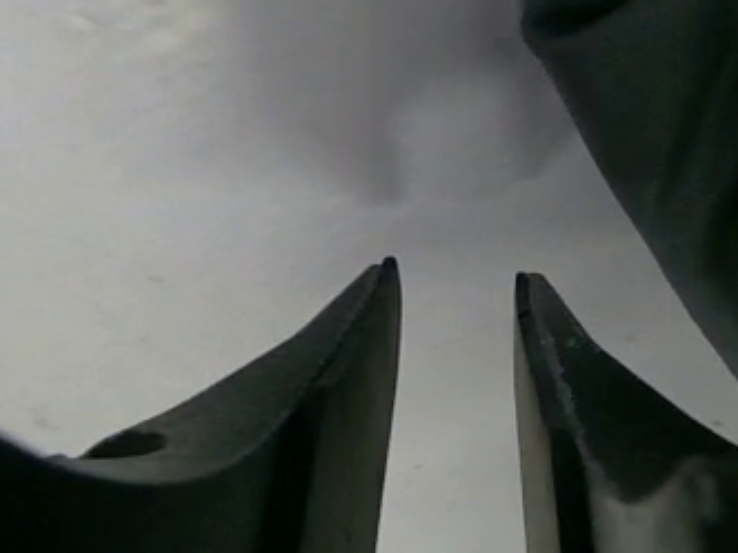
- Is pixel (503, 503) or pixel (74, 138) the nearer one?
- Pixel (74, 138) is nearer.
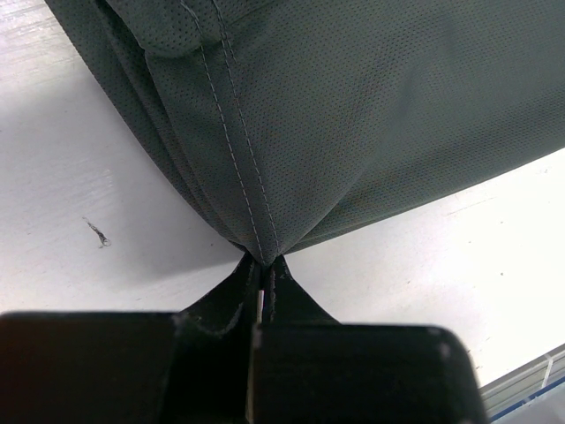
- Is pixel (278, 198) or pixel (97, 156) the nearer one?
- Pixel (97, 156) is nearer.
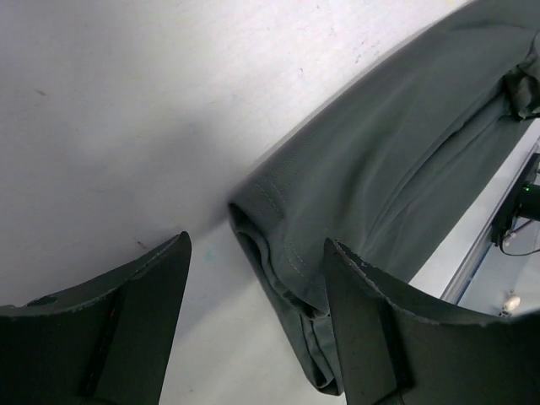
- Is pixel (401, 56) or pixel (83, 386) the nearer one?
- Pixel (83, 386) is nearer.
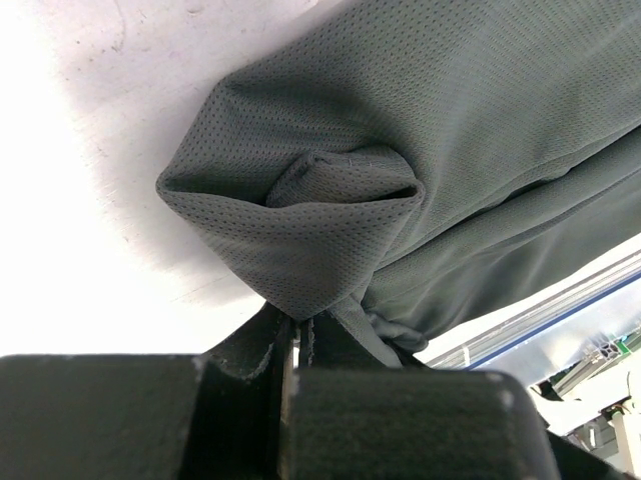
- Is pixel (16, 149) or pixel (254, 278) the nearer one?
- Pixel (16, 149) is nearer.
